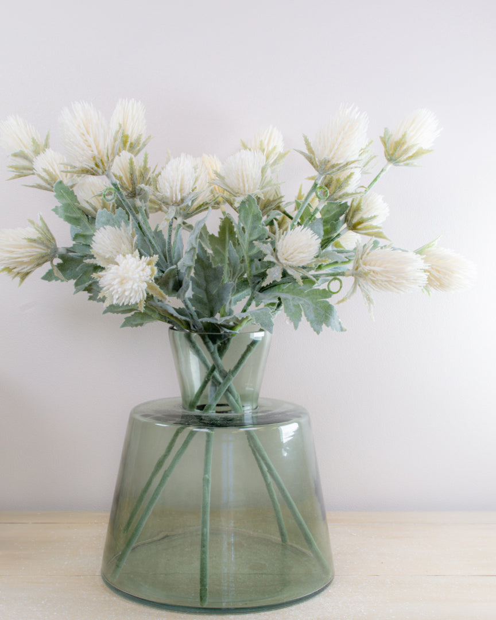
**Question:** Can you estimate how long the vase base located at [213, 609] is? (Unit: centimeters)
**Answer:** approximately 16.4 cm

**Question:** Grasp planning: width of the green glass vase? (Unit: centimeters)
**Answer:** approximately 15.9 cm

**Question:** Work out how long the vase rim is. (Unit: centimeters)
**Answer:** approximately 8.1 cm

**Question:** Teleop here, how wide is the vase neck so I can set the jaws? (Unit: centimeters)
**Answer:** approximately 7.0 cm

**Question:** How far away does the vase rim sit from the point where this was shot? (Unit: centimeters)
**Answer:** approximately 68.9 cm

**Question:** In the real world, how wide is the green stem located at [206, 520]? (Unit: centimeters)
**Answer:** approximately 0.6 cm

